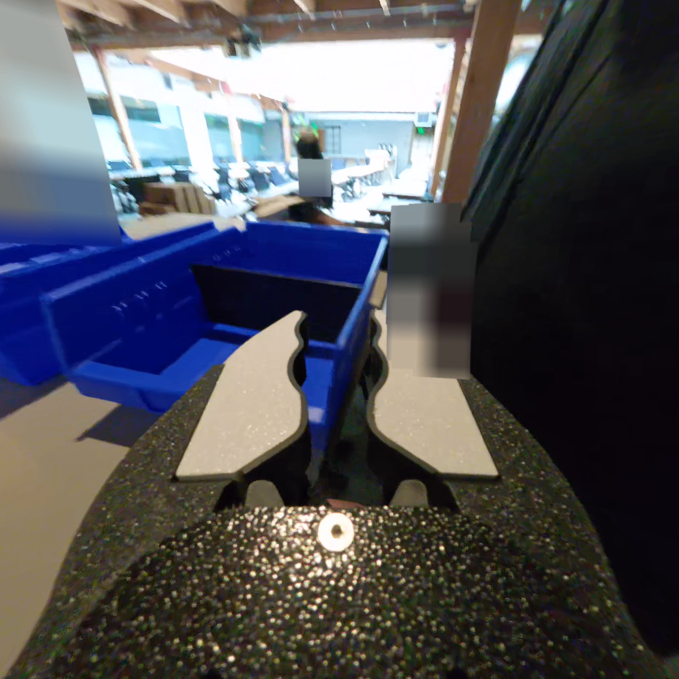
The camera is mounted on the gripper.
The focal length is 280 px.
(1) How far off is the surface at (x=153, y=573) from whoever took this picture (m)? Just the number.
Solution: 0.04
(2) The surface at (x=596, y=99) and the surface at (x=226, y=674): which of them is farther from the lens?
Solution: surface at (x=596, y=99)
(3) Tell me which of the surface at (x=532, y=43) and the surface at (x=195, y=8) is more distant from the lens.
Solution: surface at (x=195, y=8)
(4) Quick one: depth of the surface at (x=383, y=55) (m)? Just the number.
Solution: 4.93
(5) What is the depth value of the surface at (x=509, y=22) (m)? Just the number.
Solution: 1.30
